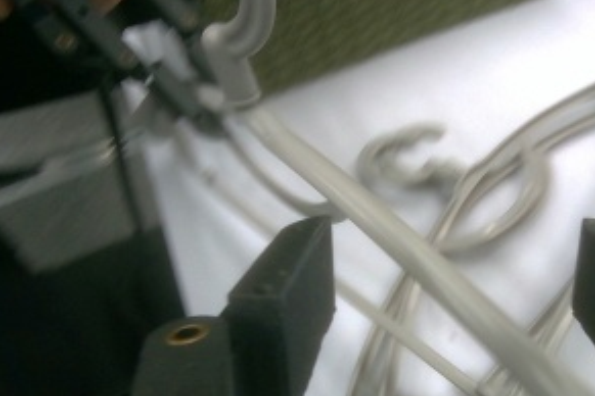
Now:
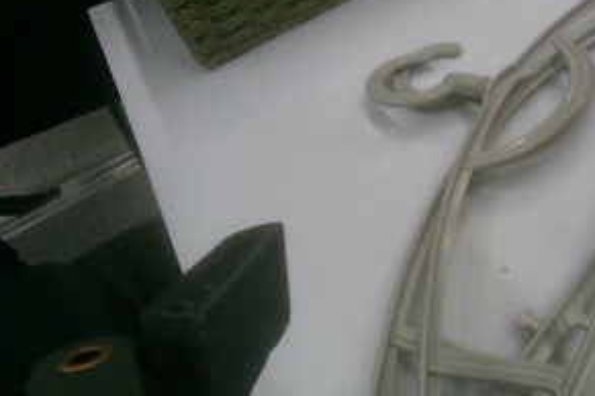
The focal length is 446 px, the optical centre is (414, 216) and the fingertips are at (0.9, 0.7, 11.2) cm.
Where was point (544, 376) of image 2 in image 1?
out of view
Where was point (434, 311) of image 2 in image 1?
[393, 367]
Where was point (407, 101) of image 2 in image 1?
[392, 178]
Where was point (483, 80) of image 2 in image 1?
[457, 172]
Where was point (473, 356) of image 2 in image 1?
out of view
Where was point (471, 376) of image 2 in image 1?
out of view
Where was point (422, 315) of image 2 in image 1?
[383, 369]
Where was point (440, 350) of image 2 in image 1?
out of view
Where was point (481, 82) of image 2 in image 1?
[455, 173]
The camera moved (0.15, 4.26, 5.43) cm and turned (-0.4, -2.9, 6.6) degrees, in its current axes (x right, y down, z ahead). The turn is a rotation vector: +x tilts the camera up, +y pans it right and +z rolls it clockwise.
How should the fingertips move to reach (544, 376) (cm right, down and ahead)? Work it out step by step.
Same point in image 1: out of view, so can't triangulate
Depth by eye ≈ 17.8 cm
Right of the camera = (x - centre x) × depth / focal length = (544 - 414) × 17.8 / 446 = 5.2 cm
Down from the camera = (y - centre y) × depth / focal length = (376 - 216) × 17.8 / 446 = 6.4 cm
From the fingertips = (right, down, depth) - fingertips = (5.2, 6.4, 17.8) - (0.9, 0.7, 11.2) = (4.3, 5.7, 6.6) cm
Between the fingers? no
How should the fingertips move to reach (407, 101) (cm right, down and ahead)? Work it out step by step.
Same point in image 1: (392, 178)
Lens distortion: small
Without the rotation = (392, 178) rotated by (0.4, 2.9, -6.6) degrees = (410, 176)
Disparity in y = 176 - 101 = 75 px
Pixels from centre = 176 - 216 = -40 px
Depth = (focal length × move down - pixels from centre × move ahead) / disparity = (446 × 4.26 - (-40) × 5.43) / 75 = (1899.96 - (-217.2)) / 75 = 2117.16 / 75 = 28.2 cm
Right of the camera = (x - centre x) × depth / focal length = (407 - 414) × 28.2 / 446 = -0.4 cm
Down from the camera = (y - centre y) × depth / focal length = (101 - 216) × 28.2 / 446 = -7.3 cm
From the fingertips = (right, down, depth) - fingertips = (-0.4, -7.3, 28.2) - (0.9, 0.7, 11.2) = (-1.3, -8.0, 17.0) cm
Between the fingers? no
